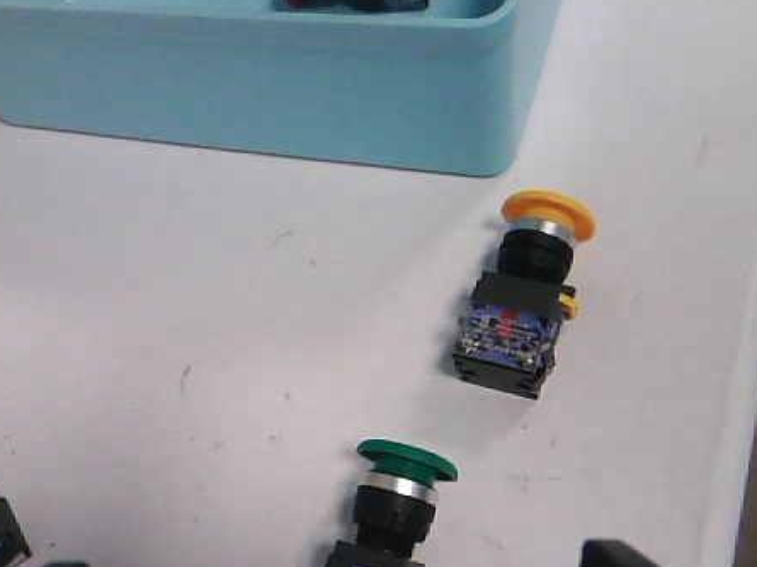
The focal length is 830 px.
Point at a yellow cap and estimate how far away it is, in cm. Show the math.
Pixel: (536, 203)
Opposite edges: (506, 200), (596, 224)
Size in the image = sqrt((596 - 506)^2 + (224 - 200)^2) = 93 px
Real size ≈ 3.6 cm
Distance from the camera = focal length * real size / size in the image = 830 * 3.6 / 93 = 32.1 cm
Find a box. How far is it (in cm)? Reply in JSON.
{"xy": [174, 53], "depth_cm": 34.9}
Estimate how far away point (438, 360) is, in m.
0.344
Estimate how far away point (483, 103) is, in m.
0.325
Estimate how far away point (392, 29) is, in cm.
29.5
